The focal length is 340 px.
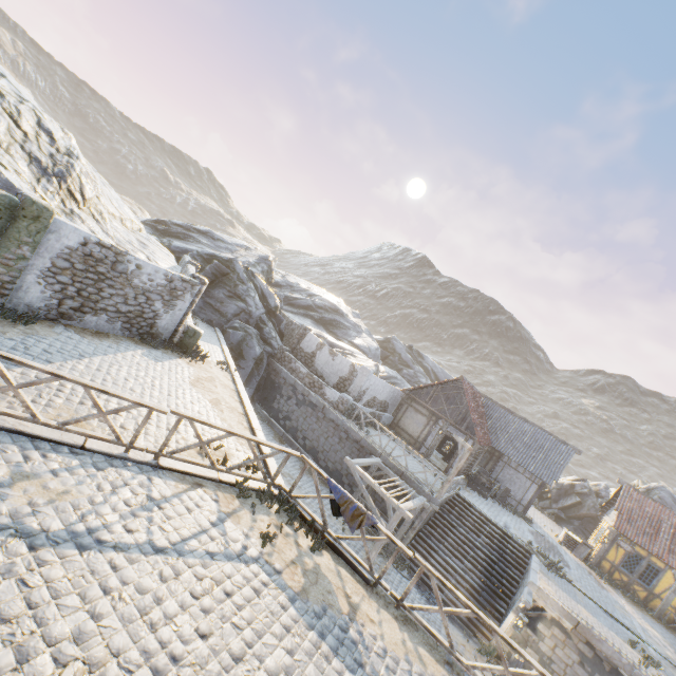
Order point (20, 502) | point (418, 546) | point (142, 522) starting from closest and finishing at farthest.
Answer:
point (20, 502) < point (142, 522) < point (418, 546)

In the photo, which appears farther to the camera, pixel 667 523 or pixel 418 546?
pixel 667 523

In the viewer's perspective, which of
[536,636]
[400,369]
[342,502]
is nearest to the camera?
[342,502]

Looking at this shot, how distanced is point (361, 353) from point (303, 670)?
29.0 metres

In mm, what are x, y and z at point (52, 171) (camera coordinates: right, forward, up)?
(-12290, 14539, 7156)

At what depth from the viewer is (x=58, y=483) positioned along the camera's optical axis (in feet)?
18.3

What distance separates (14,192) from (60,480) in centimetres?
927

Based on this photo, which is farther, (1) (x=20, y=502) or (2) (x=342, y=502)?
(2) (x=342, y=502)

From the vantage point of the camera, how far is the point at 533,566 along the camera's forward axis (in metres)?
15.4

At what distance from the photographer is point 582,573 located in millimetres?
19125

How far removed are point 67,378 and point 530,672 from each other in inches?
407

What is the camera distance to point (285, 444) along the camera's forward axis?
20.6m

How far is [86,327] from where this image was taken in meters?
11.4

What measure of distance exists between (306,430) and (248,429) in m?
9.69

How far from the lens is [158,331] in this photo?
1380 cm

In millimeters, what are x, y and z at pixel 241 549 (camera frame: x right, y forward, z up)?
(-1859, 6500, -4073)

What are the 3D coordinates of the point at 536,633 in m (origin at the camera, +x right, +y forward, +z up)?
(7.72, 13.17, -11.50)

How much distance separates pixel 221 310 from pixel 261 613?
19874 mm

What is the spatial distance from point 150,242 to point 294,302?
1429 centimetres

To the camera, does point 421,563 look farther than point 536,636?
No

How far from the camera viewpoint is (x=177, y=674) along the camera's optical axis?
13.6 feet

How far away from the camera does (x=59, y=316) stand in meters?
10.6

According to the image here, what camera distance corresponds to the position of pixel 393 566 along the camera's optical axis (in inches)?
597
